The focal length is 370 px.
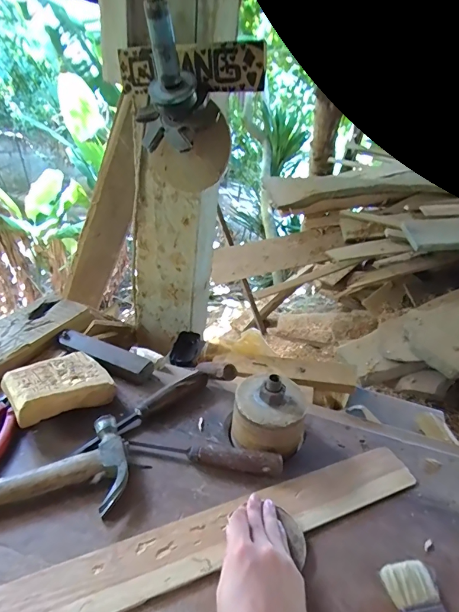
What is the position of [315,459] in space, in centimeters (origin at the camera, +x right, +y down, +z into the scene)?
(12.0, 21.4, 52.3)

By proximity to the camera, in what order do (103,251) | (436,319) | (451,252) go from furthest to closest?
1. (451,252)
2. (436,319)
3. (103,251)

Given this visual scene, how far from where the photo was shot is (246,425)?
19.79 inches

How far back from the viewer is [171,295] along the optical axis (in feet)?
2.869

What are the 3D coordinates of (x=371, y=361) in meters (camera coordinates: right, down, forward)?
(0.616, 0.242, 1.622)

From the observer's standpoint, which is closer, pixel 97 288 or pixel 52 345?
pixel 52 345

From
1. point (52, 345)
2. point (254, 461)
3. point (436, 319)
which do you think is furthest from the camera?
point (436, 319)

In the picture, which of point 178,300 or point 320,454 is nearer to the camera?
point 320,454

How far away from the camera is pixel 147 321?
0.932 m

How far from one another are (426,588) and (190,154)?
0.685 m

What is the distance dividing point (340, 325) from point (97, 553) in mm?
1947

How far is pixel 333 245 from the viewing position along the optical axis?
2.108 m

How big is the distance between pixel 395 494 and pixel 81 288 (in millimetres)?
909

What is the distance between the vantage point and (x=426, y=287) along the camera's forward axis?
2133mm

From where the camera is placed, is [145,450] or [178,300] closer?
[145,450]

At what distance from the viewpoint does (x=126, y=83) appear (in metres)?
0.641

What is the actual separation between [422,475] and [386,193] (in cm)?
212.2

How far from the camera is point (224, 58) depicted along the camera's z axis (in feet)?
1.879

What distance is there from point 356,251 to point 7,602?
78.68 inches

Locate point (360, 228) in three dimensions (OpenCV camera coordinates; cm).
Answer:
(75.9, -44.7, 216.9)

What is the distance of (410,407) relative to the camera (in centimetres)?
78.0

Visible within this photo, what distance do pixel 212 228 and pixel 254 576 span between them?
2.208 feet

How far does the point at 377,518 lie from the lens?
0.454 m
